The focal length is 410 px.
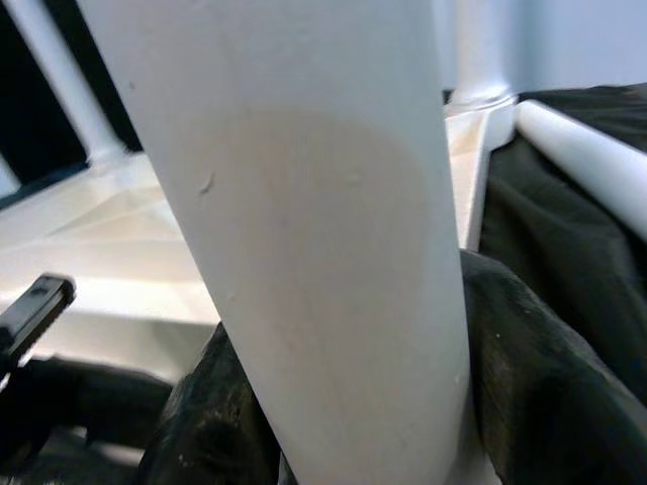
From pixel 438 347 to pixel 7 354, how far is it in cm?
11.8

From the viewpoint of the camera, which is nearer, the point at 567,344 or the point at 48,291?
the point at 567,344

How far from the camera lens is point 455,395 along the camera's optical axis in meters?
0.061

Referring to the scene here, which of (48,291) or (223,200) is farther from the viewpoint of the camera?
(48,291)

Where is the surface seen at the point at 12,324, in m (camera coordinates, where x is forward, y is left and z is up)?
(0.118, 0.091, -0.026)

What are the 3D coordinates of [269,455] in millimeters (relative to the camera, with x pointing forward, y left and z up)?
(62, 8, -34)

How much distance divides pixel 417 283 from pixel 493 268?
2.5cm

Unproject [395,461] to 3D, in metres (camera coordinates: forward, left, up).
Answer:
(0.060, -0.011, -0.034)

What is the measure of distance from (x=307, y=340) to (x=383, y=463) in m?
0.024

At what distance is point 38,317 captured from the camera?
0.410 feet

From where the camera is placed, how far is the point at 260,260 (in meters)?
0.053

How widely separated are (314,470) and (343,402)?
0.60 inches

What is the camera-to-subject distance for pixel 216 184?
0.051 meters

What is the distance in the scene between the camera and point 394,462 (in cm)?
6.0

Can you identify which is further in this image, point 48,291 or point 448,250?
point 48,291

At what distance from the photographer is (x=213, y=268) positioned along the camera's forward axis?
0.056 m

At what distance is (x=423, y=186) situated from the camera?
5.3cm

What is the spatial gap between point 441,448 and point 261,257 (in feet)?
0.133

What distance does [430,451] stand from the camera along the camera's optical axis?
0.061 metres

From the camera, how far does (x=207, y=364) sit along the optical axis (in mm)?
64
